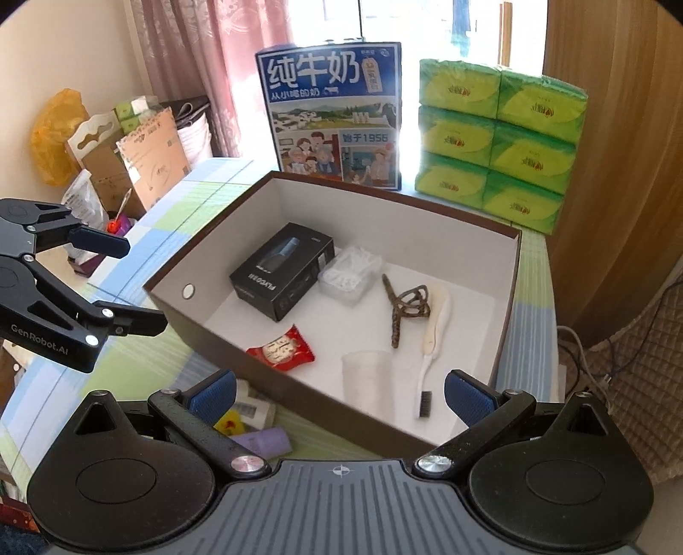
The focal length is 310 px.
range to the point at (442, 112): 435 mm
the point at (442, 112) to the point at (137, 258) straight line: 607 mm
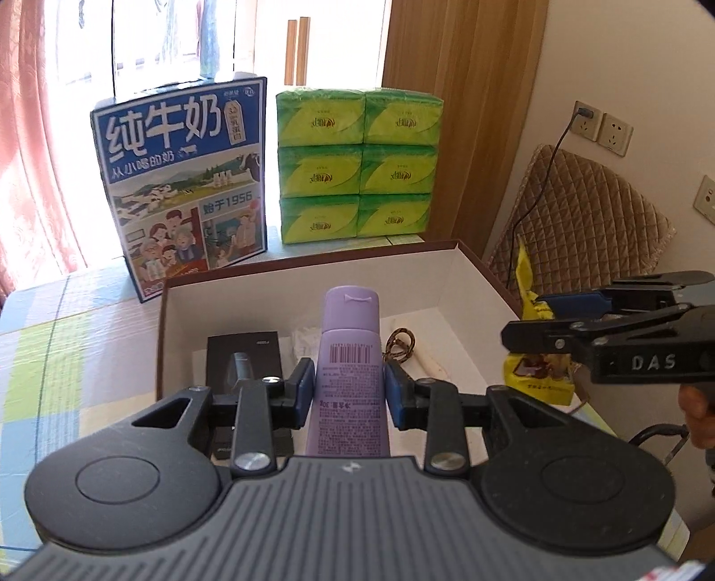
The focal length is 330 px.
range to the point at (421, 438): 322 mm
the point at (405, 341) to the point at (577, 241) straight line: 604 mm
